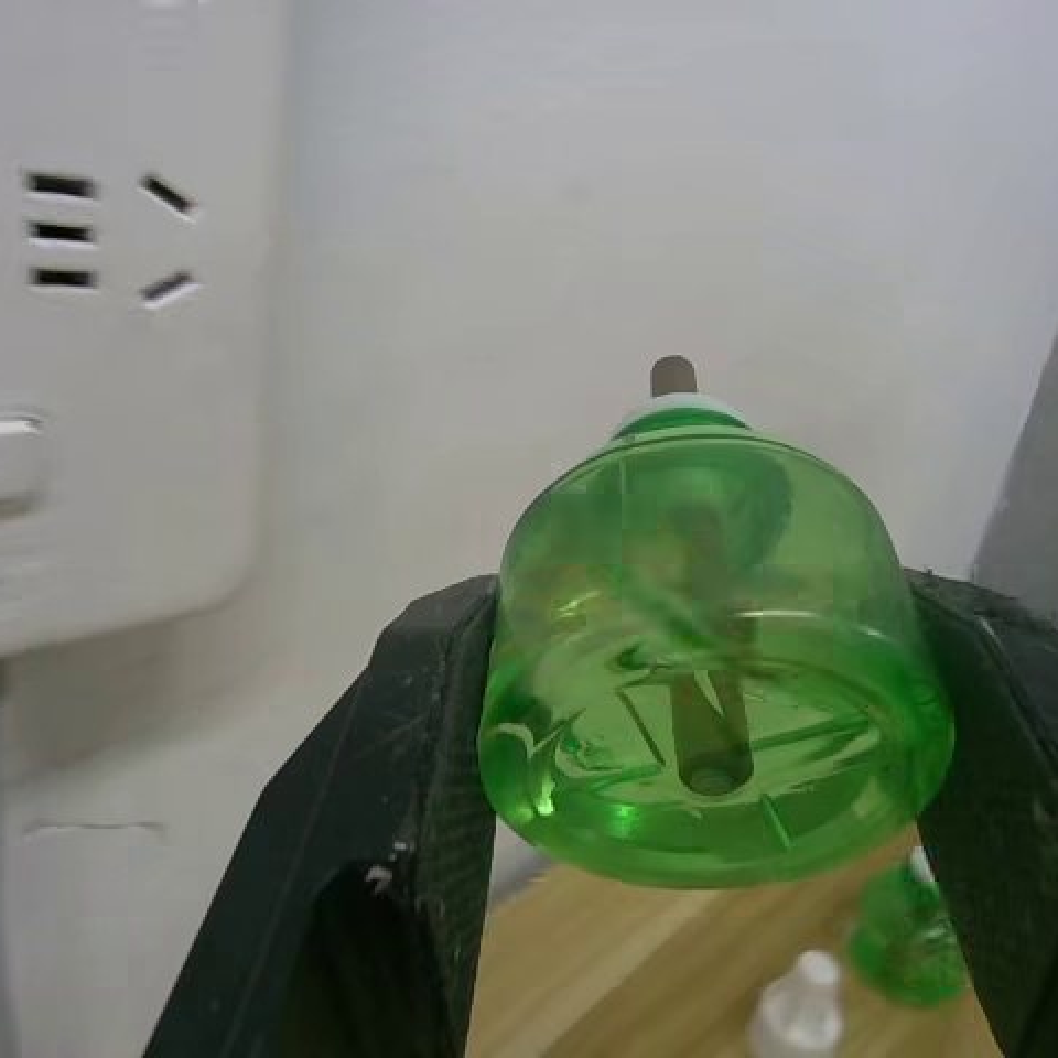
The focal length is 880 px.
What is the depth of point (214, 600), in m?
0.168
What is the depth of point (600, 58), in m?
0.234
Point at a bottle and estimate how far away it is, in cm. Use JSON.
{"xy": [717, 710], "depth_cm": 7.7}
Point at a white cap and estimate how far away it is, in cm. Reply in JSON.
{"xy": [794, 1023], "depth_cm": 27.9}
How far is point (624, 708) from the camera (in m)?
0.078
